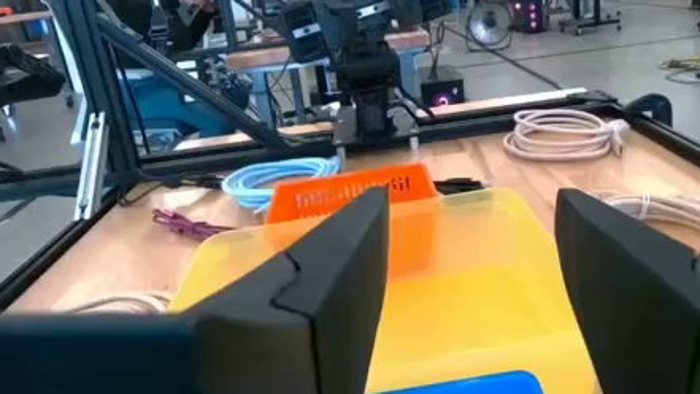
Query: Once the photo is flipped top to bottom, which side of the frame holds the blue basket at [507, 385], left or right?
Result: Right
Query: Looking at a transparency of this image from the side where it reads correctly, is the yellow bin at [480, 320] to the left or right?
Result: Right
